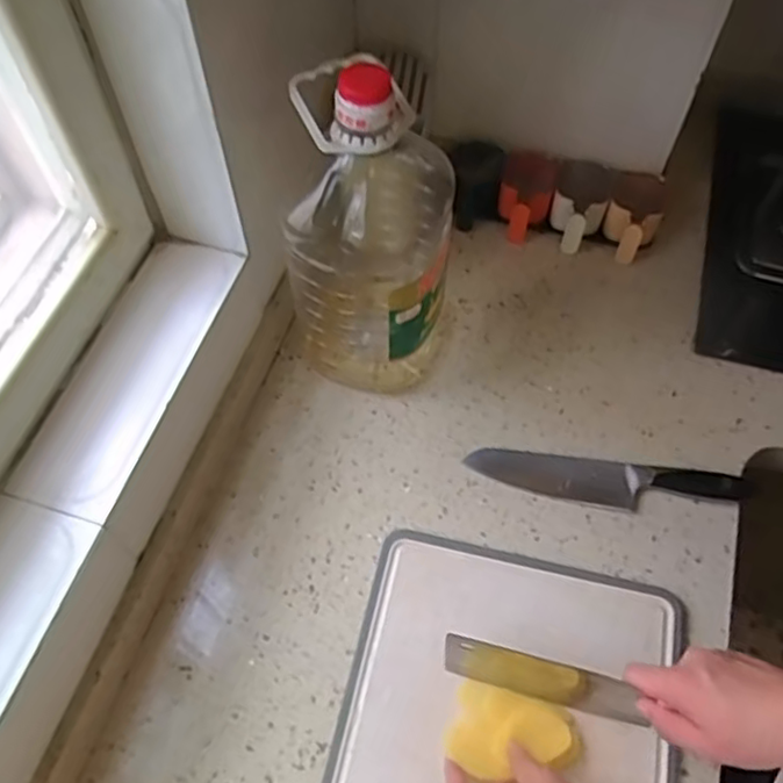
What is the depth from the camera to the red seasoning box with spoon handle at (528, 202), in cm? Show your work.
Opposite edges: (534, 151), (515, 243)
Physical size across the view: about 11.9 cm
Apparent size = sqrt((534 - 515)^2 + (243 - 151)^2) = 94 px
Focal length: about 720 px
Distance from the camera = focal length * physical size / apparent size = 720 * 11.9 / 94 = 91.1 cm
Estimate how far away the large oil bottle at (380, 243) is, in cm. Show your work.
Opposite edges: (376, 56), (360, 389)
Physical size across the view: about 32.3 cm
Apparent size = sqrt((376 - 360)^2 + (389 - 56)^2) = 333 px
Distance from the camera = focal length * physical size / apparent size = 720 * 32.3 / 333 = 69.8 cm
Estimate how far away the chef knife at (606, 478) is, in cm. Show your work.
Opposite edges: (463, 464), (746, 495)
Physical size across the view: about 29.4 cm
Apparent size = sqrt((746 - 463)^2 + (495 - 464)^2) = 285 px
Distance from the camera = focal length * physical size / apparent size = 720 * 29.4 / 285 = 74.3 cm
